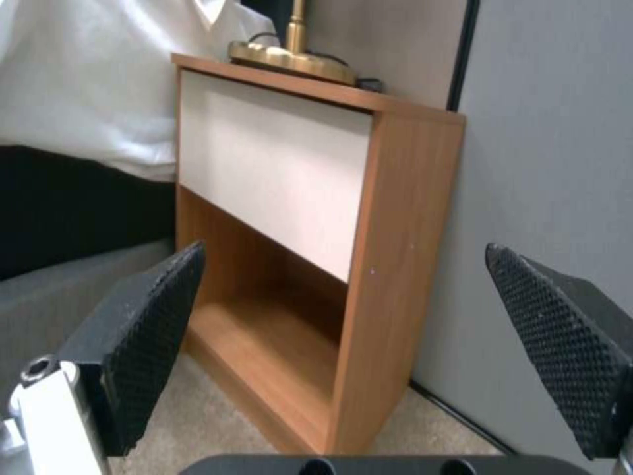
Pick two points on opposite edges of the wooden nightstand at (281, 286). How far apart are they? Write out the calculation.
Physical span: about 44.7 cm
Edge pixels: (255, 423), (321, 81)
Apparent span = sqrt((321 - 255)^2 + (423 - 81)^2) = 348 px
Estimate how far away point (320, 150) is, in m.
0.33
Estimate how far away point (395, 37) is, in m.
0.59
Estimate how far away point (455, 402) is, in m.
0.64
